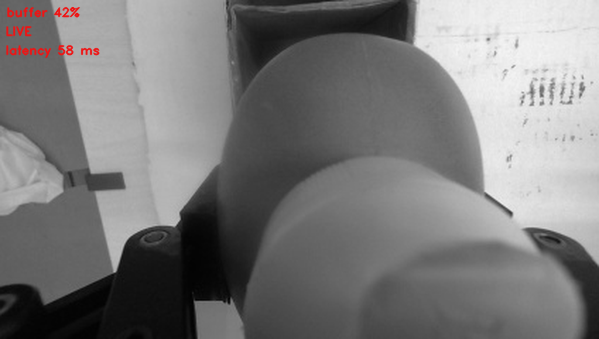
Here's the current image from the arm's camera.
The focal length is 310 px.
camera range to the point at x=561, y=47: 32.5 cm
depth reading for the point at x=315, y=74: 8.9 cm
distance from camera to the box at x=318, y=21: 18.9 cm
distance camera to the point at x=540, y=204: 37.4 cm
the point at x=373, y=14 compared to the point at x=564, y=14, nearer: the point at x=373, y=14
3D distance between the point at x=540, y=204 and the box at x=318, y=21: 36.4 cm
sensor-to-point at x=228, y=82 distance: 32.9 cm
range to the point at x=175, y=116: 33.8 cm
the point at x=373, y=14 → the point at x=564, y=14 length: 27.6 cm
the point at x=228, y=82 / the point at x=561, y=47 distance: 35.8 cm
